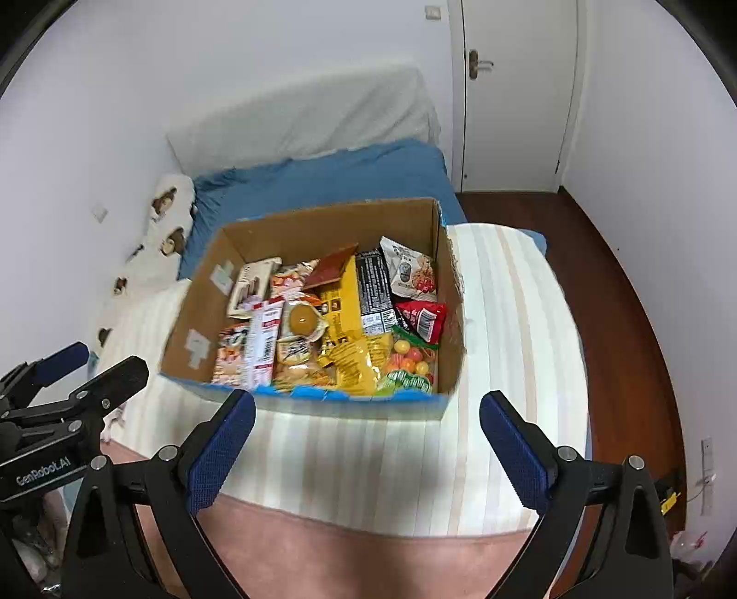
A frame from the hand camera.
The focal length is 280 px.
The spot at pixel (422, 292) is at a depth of 0.371 m.
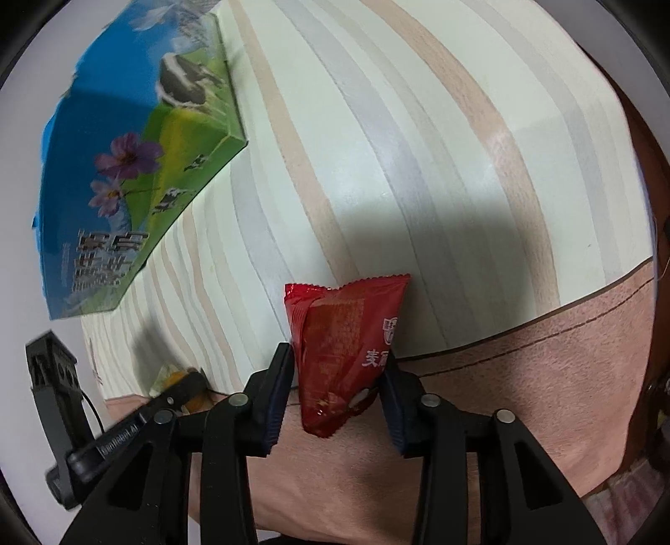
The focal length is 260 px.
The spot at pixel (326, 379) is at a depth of 0.090 m.
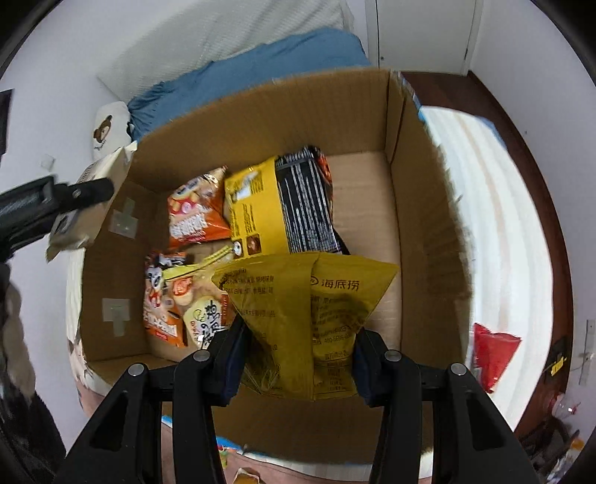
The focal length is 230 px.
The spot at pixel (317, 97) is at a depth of 0.158 m.
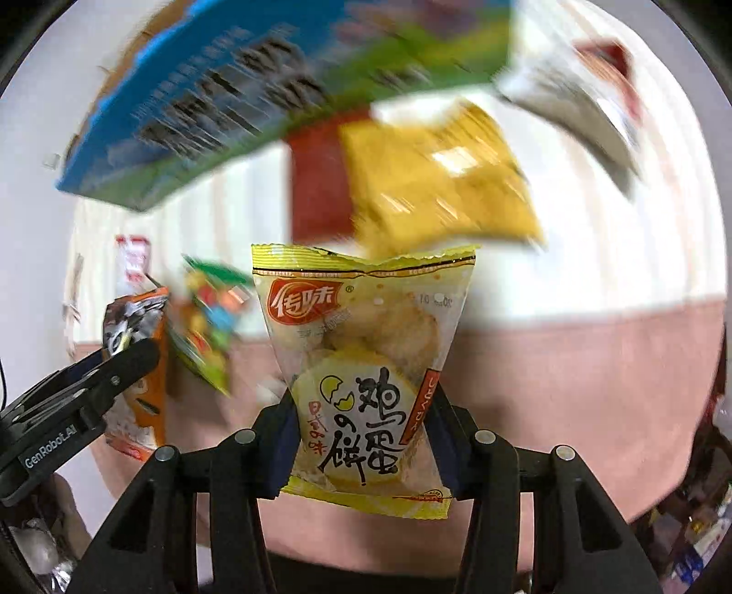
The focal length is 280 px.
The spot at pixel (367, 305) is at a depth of 0.086 m.
